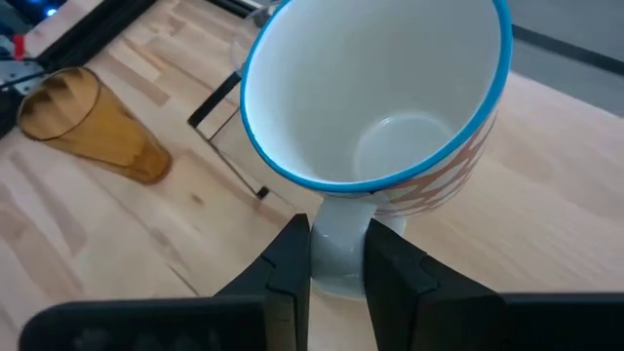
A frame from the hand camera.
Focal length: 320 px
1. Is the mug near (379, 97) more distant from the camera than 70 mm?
yes
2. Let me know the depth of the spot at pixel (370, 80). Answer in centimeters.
about 13.4 cm
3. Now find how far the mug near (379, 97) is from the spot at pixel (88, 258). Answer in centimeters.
about 45.2 cm
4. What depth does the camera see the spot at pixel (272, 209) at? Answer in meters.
about 0.404 m
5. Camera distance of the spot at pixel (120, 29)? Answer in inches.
about 23.3 in
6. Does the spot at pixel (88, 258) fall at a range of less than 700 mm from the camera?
yes
